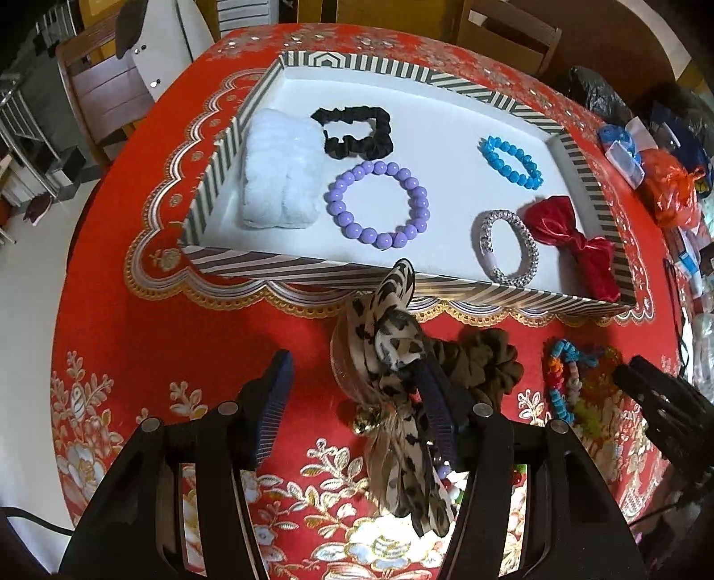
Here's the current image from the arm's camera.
* **camera distance the red velvet bow at (570,241) minus the striped tray at (312,267):** 4.9 cm
* **spatial distance the striped tray at (312,267) to the spot at (178,88):** 31.1 cm
* **camera-to-fluffy white scrunchie at (279,174) distance:** 13.0 cm
* **nearer of the spot at (488,276) and the olive scrunchie at (482,362):** the olive scrunchie at (482,362)
* **camera depth of the spot at (413,236):** 16.2 cm
